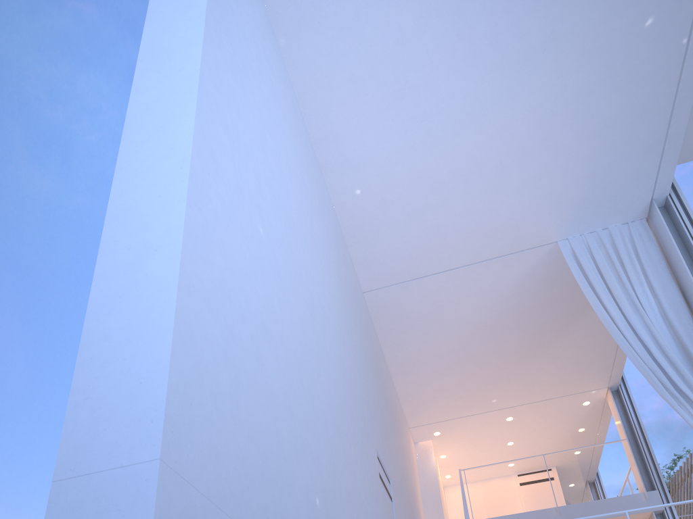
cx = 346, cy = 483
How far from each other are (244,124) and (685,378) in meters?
2.35

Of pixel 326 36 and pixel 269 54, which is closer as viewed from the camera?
pixel 269 54

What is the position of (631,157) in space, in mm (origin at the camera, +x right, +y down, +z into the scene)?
(1510, -1724, 2948)

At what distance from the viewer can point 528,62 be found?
8.25 feet

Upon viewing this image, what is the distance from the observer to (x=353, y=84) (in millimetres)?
2547

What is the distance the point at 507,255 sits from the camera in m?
3.47

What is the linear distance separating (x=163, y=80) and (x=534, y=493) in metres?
5.30

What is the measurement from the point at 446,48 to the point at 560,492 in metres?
4.36

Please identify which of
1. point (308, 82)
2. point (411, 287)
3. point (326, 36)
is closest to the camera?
point (326, 36)

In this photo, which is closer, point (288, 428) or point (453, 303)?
point (288, 428)

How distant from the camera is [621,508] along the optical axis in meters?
4.30

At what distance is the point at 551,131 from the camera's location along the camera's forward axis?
9.17 ft

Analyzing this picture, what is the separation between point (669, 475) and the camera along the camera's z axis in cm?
756

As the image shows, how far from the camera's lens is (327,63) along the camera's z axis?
2.46m

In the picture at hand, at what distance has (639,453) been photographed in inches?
178

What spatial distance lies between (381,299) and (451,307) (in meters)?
0.50

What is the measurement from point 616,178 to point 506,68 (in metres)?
0.94

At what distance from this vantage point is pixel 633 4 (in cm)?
234

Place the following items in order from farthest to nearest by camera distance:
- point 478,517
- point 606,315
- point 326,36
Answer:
point 478,517, point 606,315, point 326,36

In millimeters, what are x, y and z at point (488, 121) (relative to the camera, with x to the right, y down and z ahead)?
(696, -1776, 2734)

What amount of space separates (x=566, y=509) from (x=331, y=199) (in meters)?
2.89

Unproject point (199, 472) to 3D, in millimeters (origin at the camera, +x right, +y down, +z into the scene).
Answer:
(-251, -19, 952)

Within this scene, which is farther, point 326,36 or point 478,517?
point 478,517
